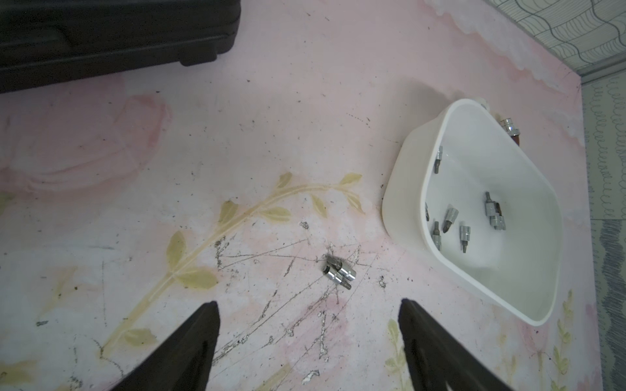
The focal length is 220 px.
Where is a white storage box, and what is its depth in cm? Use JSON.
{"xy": [402, 190], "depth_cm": 21.6}
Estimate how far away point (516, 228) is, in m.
0.319
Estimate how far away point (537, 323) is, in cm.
23.8
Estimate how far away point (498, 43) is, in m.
0.384
